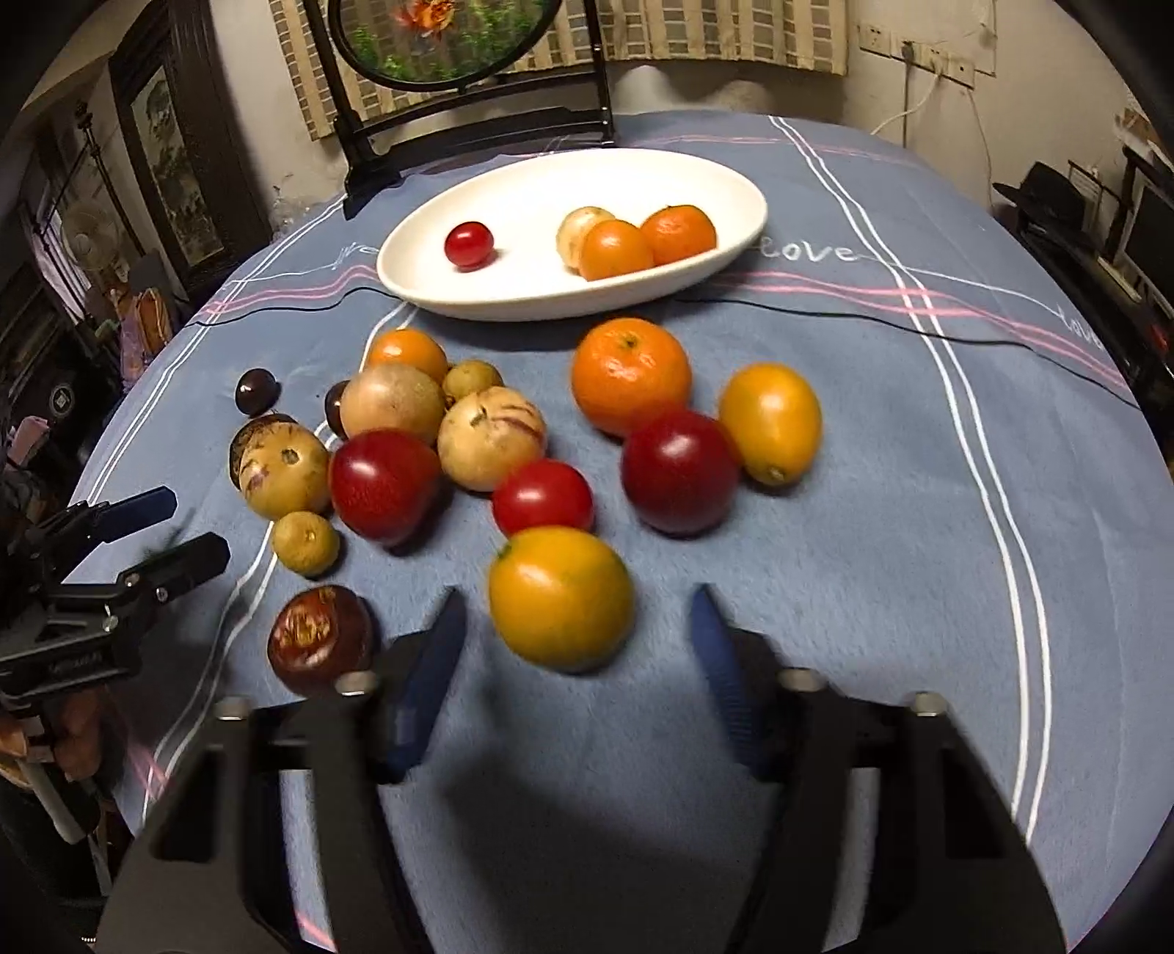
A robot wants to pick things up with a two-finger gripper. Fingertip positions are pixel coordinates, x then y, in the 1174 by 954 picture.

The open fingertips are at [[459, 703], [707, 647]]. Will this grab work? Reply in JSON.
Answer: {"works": false, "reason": "slips"}

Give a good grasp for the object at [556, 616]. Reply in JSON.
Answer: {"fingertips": [[478, 665], [658, 563]]}

